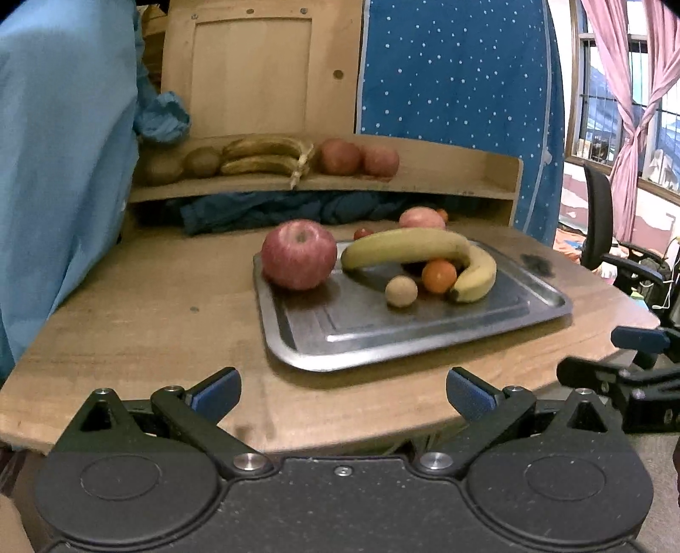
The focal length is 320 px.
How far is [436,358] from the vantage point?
0.212 m

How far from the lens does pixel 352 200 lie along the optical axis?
45.6 centimetres

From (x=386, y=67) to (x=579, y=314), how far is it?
499 mm

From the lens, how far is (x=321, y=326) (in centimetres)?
24.0

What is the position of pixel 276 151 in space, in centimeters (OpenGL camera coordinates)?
(-10.3, 22.1, -45.6)

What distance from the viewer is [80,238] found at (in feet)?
0.815

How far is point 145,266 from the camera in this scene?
12.31 inches

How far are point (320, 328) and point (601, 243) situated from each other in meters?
1.099

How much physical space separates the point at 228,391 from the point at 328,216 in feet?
1.202

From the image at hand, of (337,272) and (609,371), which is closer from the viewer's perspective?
(609,371)

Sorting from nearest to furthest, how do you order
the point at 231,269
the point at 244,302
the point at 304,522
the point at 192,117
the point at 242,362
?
1. the point at 304,522
2. the point at 242,362
3. the point at 244,302
4. the point at 231,269
5. the point at 192,117

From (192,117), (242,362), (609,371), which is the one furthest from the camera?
(192,117)

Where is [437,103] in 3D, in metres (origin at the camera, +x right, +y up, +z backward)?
(0.183, 0.368, -0.518)

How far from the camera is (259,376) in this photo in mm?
187

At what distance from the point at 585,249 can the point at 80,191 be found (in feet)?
4.052

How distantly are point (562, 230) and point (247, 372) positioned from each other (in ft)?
7.893

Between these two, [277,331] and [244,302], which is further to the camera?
[244,302]

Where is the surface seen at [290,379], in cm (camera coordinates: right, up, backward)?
(-3.2, -5.2, -18.8)

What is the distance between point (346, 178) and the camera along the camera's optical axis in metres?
0.464

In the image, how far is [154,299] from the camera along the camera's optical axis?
25.3 centimetres

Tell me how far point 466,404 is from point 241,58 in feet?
1.875

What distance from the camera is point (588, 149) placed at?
1917 millimetres

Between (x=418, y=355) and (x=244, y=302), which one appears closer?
(x=418, y=355)
